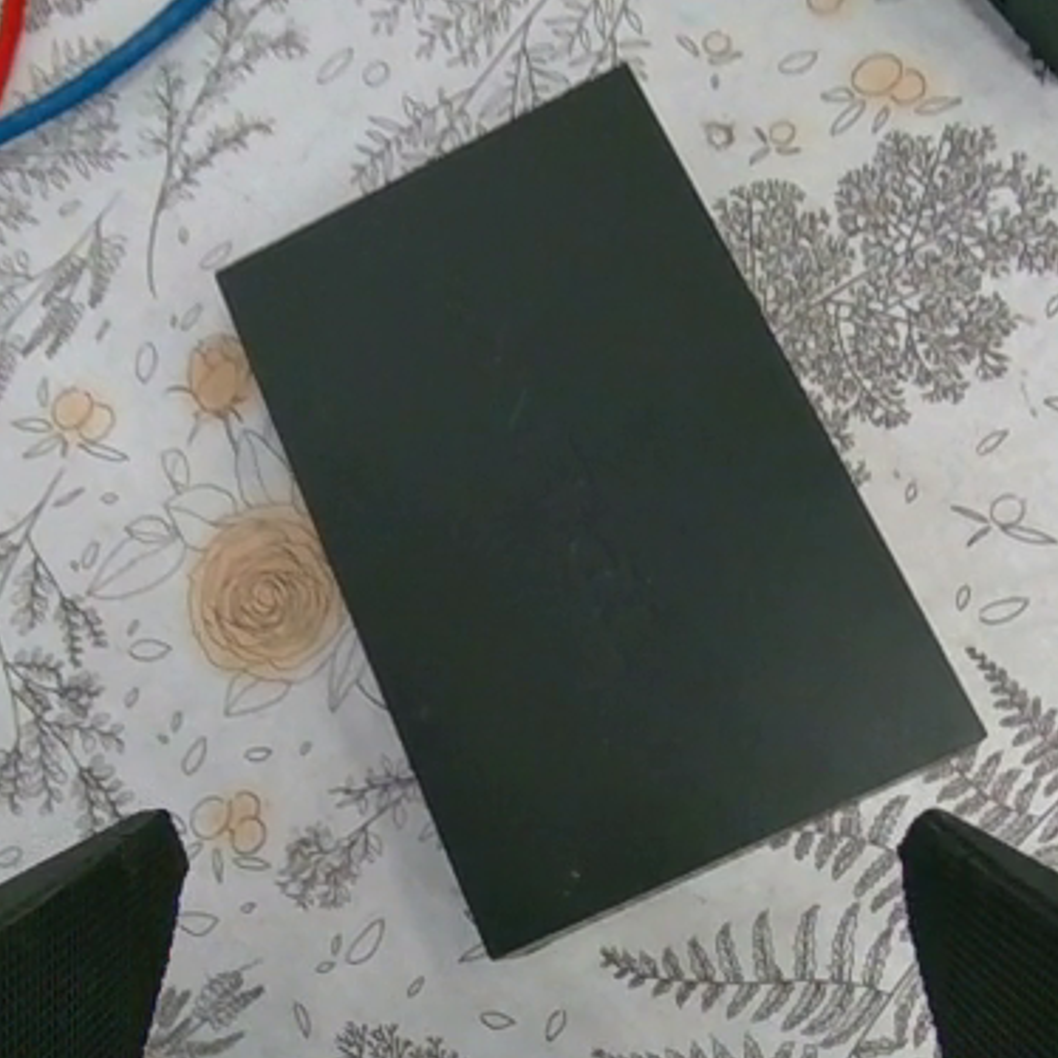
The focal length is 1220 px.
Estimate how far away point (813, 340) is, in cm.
26.2
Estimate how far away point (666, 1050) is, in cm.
24.1
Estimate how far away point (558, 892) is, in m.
0.225
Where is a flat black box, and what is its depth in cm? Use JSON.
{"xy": [589, 504], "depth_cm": 23.8}
